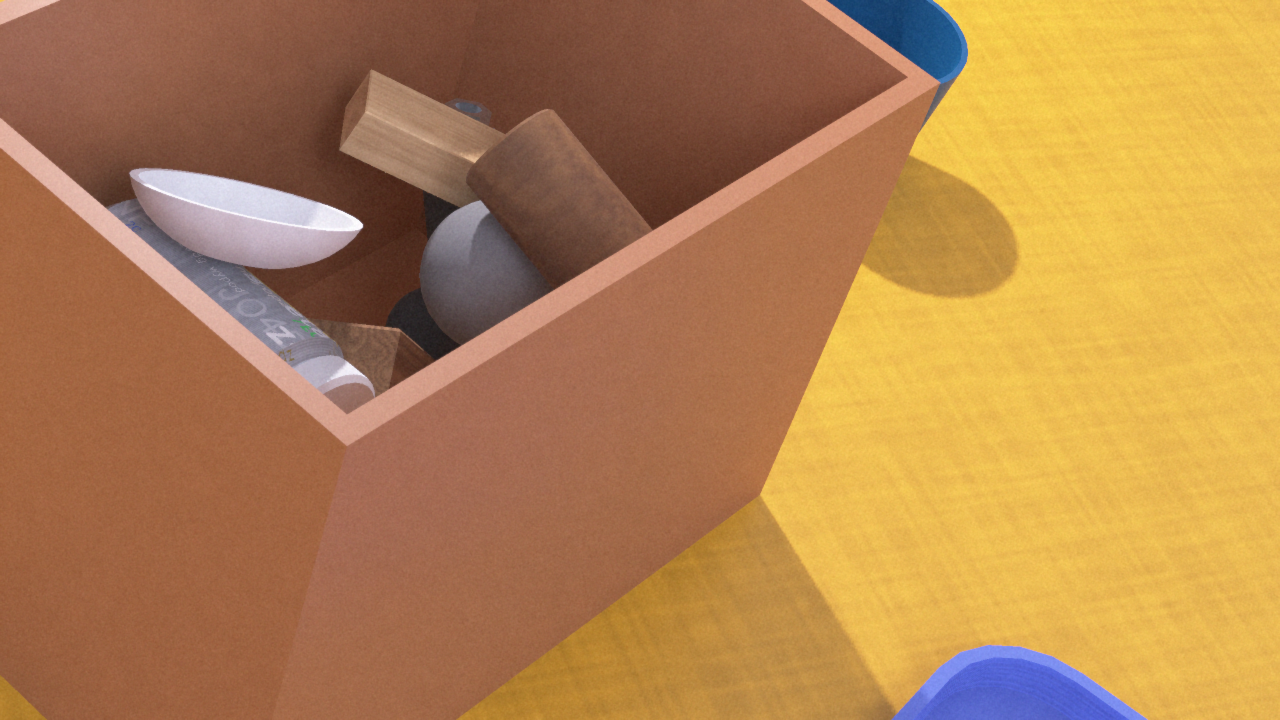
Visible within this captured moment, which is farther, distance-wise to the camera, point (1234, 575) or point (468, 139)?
point (1234, 575)

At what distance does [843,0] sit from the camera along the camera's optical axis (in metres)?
1.232

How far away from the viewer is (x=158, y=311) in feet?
2.507

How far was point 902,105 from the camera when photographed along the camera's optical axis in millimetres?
917

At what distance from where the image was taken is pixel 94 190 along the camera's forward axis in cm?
92.1

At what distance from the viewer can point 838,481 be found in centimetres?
109.8

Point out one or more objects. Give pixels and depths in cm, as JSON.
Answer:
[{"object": "bowl", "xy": [240, 230], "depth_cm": 85.1}]

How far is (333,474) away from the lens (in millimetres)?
743

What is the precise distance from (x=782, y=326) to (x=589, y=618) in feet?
0.451

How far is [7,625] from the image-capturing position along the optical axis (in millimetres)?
900

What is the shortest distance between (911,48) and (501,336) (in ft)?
1.666

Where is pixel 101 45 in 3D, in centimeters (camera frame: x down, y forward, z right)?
(-10.4, 87.0, -17.8)

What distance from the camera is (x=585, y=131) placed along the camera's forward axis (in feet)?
3.427

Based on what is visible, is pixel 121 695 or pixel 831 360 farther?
pixel 831 360

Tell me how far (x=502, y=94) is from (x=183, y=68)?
0.182m

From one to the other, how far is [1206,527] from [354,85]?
415mm

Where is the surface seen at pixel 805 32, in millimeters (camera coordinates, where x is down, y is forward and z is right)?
(-118, 951, 60)
